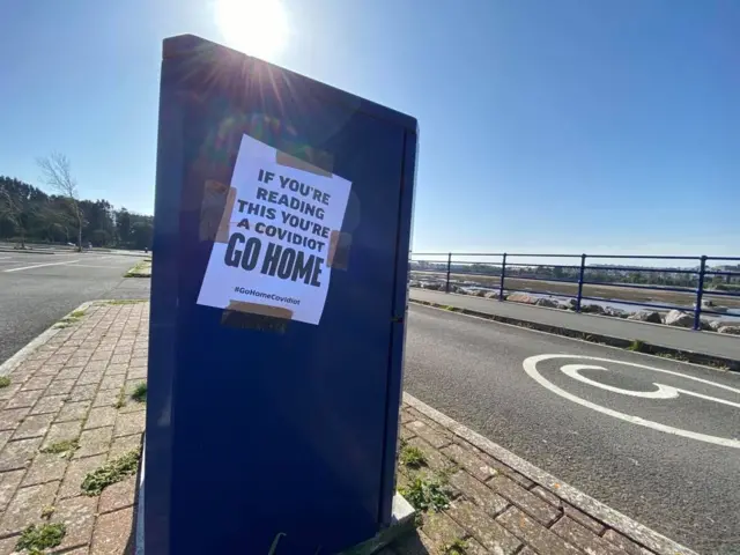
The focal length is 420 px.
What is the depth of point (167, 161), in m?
0.63
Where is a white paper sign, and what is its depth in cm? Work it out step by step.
Pixel: (276, 237)
Endpoints: (251, 311), (281, 154)
Size in pixels = sqrt((281 - 251)^2 + (311 - 154)^2) = 160 px
Actual size: about 27.5 cm
Distance from the camera = focal length * actual size / size in pixels = 420 * 27.5 / 160 = 72.2 cm
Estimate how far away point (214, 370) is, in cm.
68.4
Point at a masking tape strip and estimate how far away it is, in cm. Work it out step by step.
Pixel: (212, 208)
Endpoints: (206, 239), (217, 182)
Size in pixels = sqrt((217 - 206)^2 + (239 - 182)^2) = 58 px
Actual size: about 9.3 cm
Distance from the camera = focal length * actual size / size in pixels = 420 * 9.3 / 58 = 67.3 cm
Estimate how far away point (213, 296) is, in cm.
67.4
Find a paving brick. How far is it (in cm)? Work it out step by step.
Pixel: (524, 500)
Endpoints: (490, 480), (554, 518)
Size in pixels = sqrt((554 - 490)^2 + (518 - 480)^2) = 74 px
Actual size: about 18.7 cm
Distance from the camera = focal length * actual size / size in pixels = 420 * 18.7 / 74 = 106.1 cm
